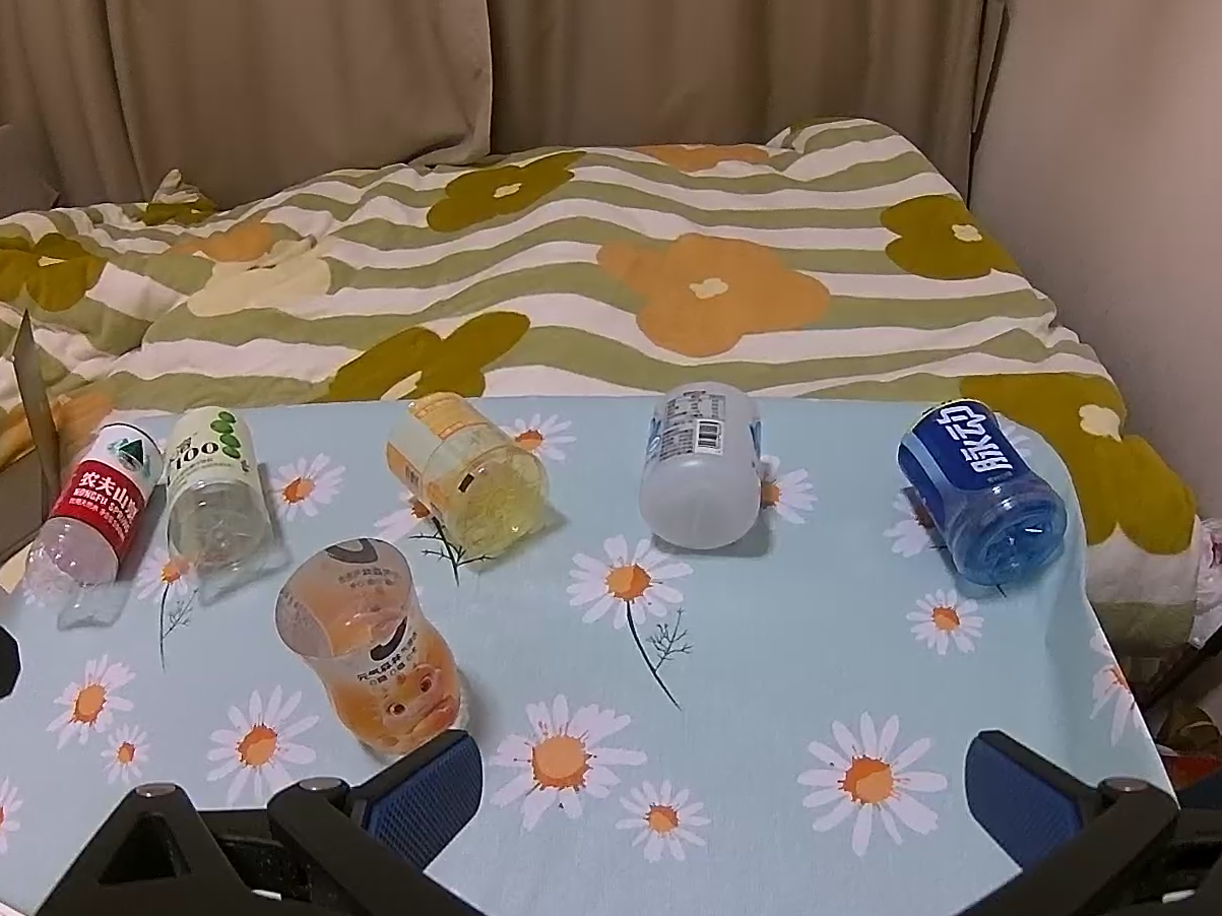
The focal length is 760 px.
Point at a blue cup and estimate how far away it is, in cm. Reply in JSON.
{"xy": [986, 494], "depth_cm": 35.1}
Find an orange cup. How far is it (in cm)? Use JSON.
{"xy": [372, 636], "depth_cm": 25.5}
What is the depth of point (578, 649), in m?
0.353
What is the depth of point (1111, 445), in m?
0.558
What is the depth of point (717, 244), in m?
0.973
